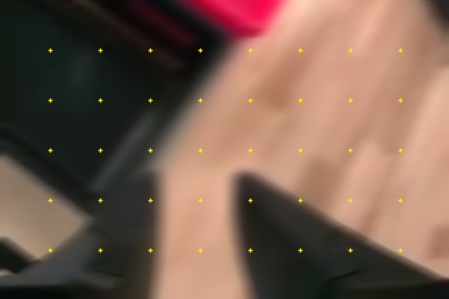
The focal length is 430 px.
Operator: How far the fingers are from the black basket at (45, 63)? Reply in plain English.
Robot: Something like 168 millimeters.
